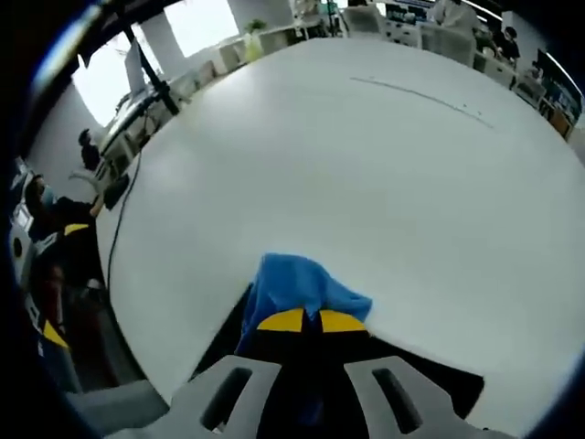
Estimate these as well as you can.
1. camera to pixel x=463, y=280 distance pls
Roughly 11.6 centimetres from the viewpoint.
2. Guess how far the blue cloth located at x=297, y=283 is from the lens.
11.6 centimetres from the camera.
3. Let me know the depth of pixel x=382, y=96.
The depth is 25.2 centimetres.
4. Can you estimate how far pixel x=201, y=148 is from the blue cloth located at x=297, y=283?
Approximately 27.8 centimetres.
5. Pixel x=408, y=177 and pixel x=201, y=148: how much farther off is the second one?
10.1 centimetres behind.
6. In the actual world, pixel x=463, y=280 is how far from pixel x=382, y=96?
Roughly 29.5 centimetres.
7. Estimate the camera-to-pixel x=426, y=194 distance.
Depth: 15.9 centimetres.
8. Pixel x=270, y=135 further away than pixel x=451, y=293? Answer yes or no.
Yes
